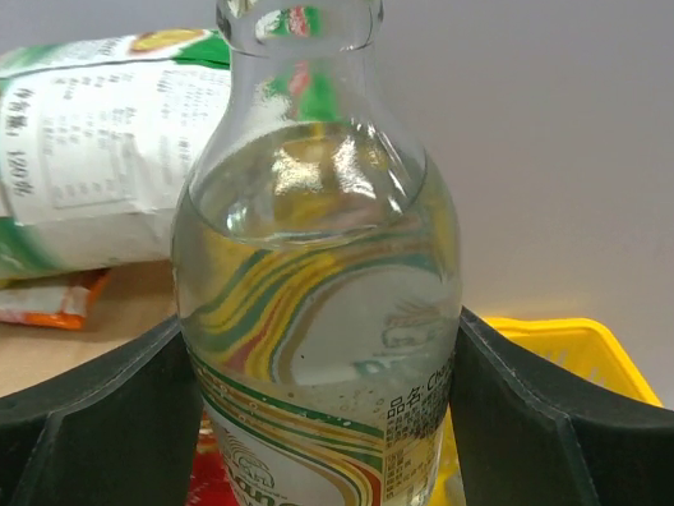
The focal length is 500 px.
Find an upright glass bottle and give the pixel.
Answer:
(319, 217)

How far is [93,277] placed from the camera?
0.262 metres

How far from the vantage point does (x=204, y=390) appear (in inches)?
4.30

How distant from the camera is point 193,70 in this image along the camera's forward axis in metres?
0.222

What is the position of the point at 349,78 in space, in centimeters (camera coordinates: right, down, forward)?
(0.2, -2.8, 7.9)

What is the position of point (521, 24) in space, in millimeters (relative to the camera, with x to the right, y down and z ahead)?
(136, -168, 362)

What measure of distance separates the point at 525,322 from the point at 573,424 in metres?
0.502

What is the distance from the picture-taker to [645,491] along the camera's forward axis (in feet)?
0.164

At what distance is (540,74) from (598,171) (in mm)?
113

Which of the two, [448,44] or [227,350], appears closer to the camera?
[227,350]

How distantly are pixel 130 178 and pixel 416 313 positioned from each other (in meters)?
0.159

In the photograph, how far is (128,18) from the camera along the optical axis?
32.8 cm

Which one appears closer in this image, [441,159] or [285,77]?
[285,77]

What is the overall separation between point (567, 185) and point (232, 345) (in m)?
0.432

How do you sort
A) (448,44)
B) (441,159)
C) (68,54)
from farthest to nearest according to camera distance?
(441,159) > (448,44) > (68,54)

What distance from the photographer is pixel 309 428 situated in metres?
0.091

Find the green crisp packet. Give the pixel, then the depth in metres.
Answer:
(67, 153), 0.206 metres

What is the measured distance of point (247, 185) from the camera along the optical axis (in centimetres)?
7.8

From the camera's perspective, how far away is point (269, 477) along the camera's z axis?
0.330ft
